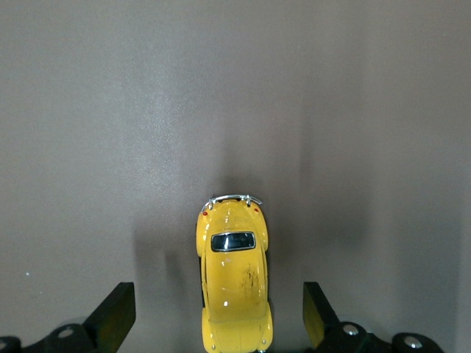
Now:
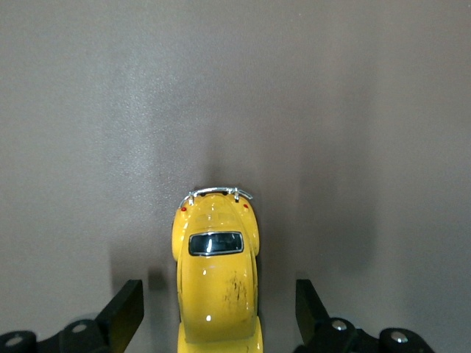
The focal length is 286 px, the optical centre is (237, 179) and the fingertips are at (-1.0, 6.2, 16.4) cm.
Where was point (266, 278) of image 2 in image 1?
[274, 269]
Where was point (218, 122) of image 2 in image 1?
[230, 127]
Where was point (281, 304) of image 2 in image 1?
[288, 291]
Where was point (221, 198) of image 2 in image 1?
[236, 204]
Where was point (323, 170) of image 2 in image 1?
[323, 172]
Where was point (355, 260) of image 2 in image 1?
[354, 256]
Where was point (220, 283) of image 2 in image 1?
[237, 273]
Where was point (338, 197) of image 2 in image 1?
[337, 196]
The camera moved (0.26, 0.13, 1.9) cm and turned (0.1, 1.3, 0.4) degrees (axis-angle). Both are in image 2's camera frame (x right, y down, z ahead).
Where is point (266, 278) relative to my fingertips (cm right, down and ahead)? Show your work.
Same point in image 1: (274, 269)
Lens distortion: small
Corrected for the turn = (274, 269) rotated by (-0.1, -1.3, -0.4) degrees = (268, 269)
Shift in y = 269 - 278 = -9 px, too small to triangulate
Depth ≈ 17.2 cm
Right of the camera = (x - centre x) * depth / focal length = (266 - 237) * 17.2 / 286 = 1.7 cm
Down from the camera = (y - centre y) * depth / focal length = (278 - 179) * 17.2 / 286 = 6.0 cm
From the fingertips = (right, down, depth) - fingertips = (1.7, 6.0, 17.2) - (-1.0, 6.2, 16.4) = (2.7, -0.2, 0.8) cm
Between the fingers? maybe
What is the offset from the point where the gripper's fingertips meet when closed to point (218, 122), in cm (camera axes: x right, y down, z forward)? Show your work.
Same point in image 1: (230, 127)
Lens distortion: small
Corrected for the turn = (230, 127) rotated by (-0.1, -1.3, -0.4) degrees = (223, 128)
Shift in y = 128 - 122 = 6 px, too small to triangulate
Depth ≈ 16.0 cm
Right of the camera = (x - centre x) * depth / focal length = (218 - 237) * 16.0 / 286 = -1.1 cm
Down from the camera = (y - centre y) * depth / focal length = (122 - 179) * 16.0 / 286 = -3.2 cm
From the fingertips = (right, down, depth) - fingertips = (-1.1, -3.2, 16.0) - (-1.0, 6.2, 16.4) = (-0.1, -9.4, -0.4) cm
Between the fingers? no
